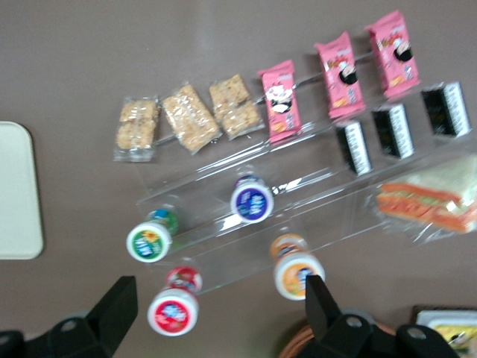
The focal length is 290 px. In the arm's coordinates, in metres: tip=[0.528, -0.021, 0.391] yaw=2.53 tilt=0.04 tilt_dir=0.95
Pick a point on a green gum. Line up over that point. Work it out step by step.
Green gum: pixel (150, 240)
Where the gripper would land: (235, 190)
Gap right in the picture: about -0.116 m
Gap up in the picture: about -0.067 m
Picture right, in the arm's axes = (cos(yaw), sin(yaw)) = (cos(2.53), sin(2.53)) = (-0.819, 0.574)
Picture up, in the arm's axes = (-sin(yaw), cos(yaw)) = (-0.574, -0.819)
Move = gap right * picture right + gap up * picture up = -0.116 * (-0.819, 0.574) + (-0.067) * (-0.574, -0.819) = (0.133, -0.012) m
Goal = tip + move = (0.528, -0.021) + (0.133, -0.012) = (0.661, -0.033) m
Distance to move = sqrt(0.133^2 + (-0.012)^2) = 0.134 m
Lined up to begin with (within 0.02 m)? 0.134 >= 0.02, so no
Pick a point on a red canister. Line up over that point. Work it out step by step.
Red canister: pixel (173, 310)
Where the gripper would land: (235, 190)
Gap right in the picture: about -0.075 m
Gap up in the picture: about -0.132 m
Picture right, in the arm's axes = (cos(yaw), sin(yaw)) = (cos(2.53), sin(2.53)) = (-0.819, 0.574)
Picture up, in the arm's axes = (-sin(yaw), cos(yaw)) = (-0.574, -0.819)
Move = gap right * picture right + gap up * picture up = -0.075 * (-0.819, 0.574) + (-0.132) * (-0.574, -0.819) = (0.137, 0.065) m
Goal = tip + move = (0.528, -0.021) + (0.137, 0.065) = (0.665, 0.044) m
Distance to move = sqrt(0.137^2 + 0.065^2) = 0.152 m
Lined up to begin with (within 0.02 m)? 0.152 >= 0.02, so no
